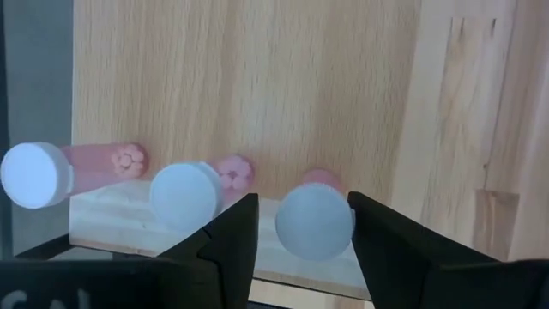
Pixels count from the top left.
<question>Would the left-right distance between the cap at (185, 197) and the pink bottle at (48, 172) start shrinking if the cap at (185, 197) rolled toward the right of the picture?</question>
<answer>No</answer>
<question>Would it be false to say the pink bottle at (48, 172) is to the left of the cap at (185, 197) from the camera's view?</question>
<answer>No</answer>
